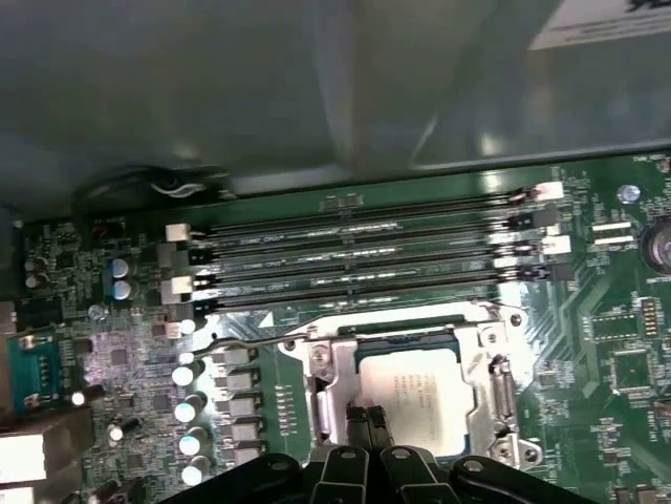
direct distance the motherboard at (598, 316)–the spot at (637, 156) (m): 0.068
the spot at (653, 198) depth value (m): 0.170
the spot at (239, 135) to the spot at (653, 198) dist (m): 0.168
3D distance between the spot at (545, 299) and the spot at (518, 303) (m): 0.011
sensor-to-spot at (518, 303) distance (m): 0.171
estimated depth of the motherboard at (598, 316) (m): 0.170
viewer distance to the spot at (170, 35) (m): 0.066
